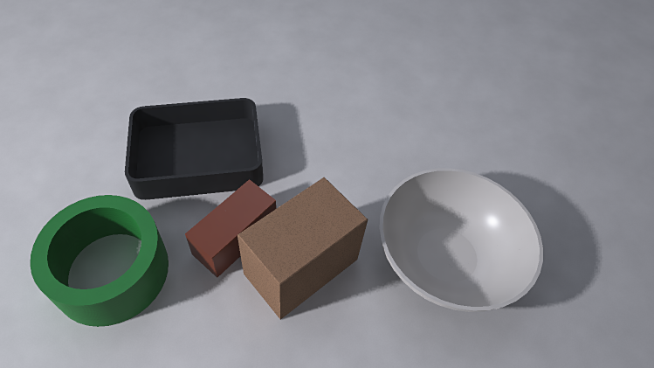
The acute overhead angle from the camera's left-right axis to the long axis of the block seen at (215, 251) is 50°.
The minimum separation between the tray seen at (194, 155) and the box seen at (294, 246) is 7 cm.
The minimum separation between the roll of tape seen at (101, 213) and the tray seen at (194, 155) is 3 cm.
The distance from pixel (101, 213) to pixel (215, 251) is 11 cm.
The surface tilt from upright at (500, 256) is 49°.
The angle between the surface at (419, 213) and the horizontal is 39°.
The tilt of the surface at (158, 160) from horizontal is 0°.
